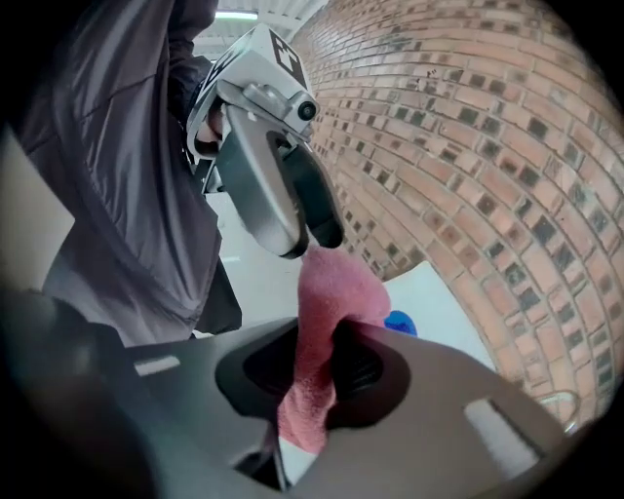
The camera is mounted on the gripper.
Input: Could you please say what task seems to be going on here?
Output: Someone seems to be handling a pink cloth with two grippers, perhaps passing it from one to the other or folding it.
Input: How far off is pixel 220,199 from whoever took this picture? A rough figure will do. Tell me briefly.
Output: Its depth is about 176 cm.
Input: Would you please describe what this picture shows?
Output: A fisheye view shows a pink cloth between two grippers, with a person in a dark jacket on the left, a brick wall on the right and a white surface below.
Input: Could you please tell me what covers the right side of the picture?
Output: It is a brick wall with reddish-brown bricks and some darker ones.
